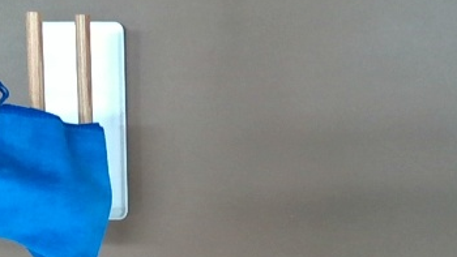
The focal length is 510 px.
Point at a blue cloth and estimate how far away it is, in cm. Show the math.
Position in the image: (41, 188)
Edges: (26, 247), (59, 117)
Size in the image = sqrt((59 - 26)^2 + (247 - 117)^2) = 134 px
True size: about 13.5 cm
Distance = focal length * true size / size in the image = 510 * 13.5 / 134 = 51.4 cm
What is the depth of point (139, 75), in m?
0.618
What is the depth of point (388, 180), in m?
0.648
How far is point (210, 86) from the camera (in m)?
0.623
